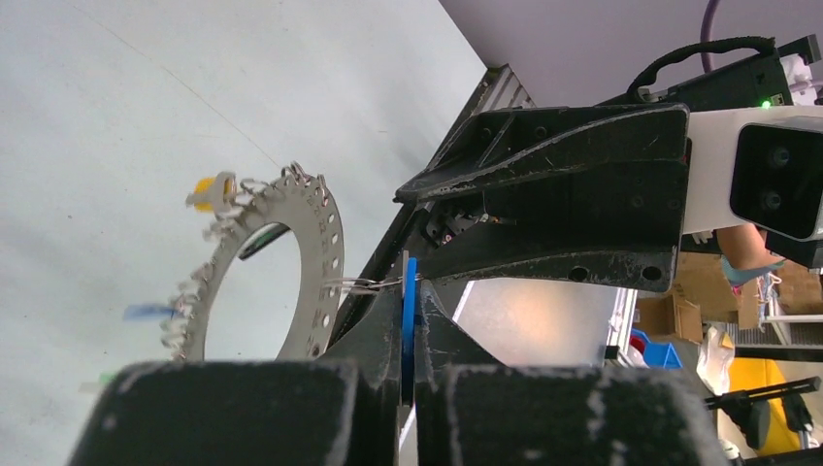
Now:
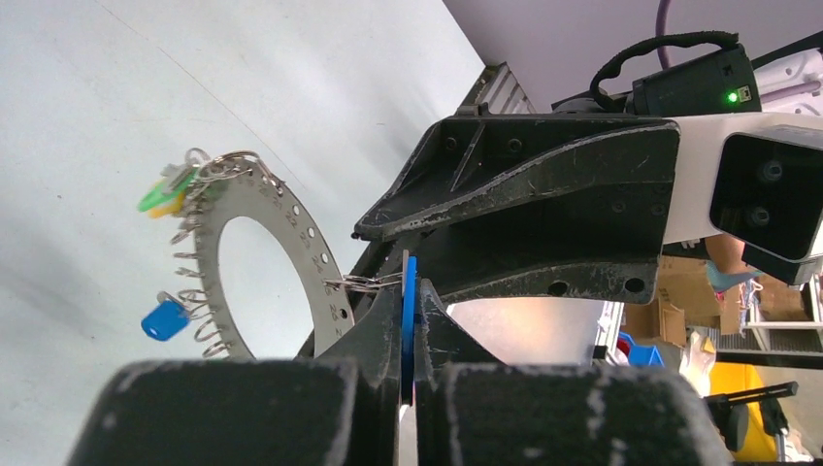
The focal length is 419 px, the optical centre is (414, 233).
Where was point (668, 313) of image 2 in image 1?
[683, 309]
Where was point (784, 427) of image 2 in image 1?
[808, 423]
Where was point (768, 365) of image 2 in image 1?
[789, 360]
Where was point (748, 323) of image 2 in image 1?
[767, 317]
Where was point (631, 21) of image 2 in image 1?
[633, 19]
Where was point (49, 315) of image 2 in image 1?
[63, 332]
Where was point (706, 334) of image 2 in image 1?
[723, 329]
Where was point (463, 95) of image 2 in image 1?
[466, 99]
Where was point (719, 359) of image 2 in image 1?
[738, 355]
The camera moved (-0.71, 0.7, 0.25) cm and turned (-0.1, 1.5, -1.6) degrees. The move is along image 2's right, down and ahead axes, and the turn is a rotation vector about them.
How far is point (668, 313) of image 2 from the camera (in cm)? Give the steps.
In image 1: (683, 309)
Lens distortion: small
With the camera's turn undone = (683, 309) rotated by (0.1, -1.5, 1.6) degrees = (666, 314)
Parallax in x = 666 - 668 = -2 px, too small to triangulate
Depth ≈ 239.8 cm
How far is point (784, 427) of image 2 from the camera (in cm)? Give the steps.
In image 1: (808, 423)
Lens distortion: small
With the camera's turn undone = (808, 423) rotated by (0.1, -1.5, 1.6) degrees = (782, 428)
Parallax in x = 782 - 784 = -2 px, too small to triangulate
Depth ≈ 266.1 cm
